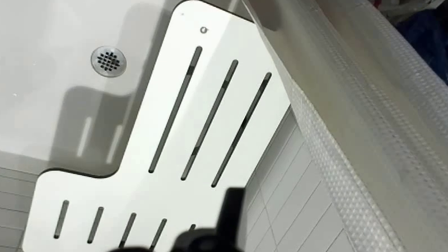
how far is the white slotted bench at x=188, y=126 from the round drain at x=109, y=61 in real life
0.55 metres
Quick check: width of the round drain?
0.11 metres
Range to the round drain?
1.40 metres
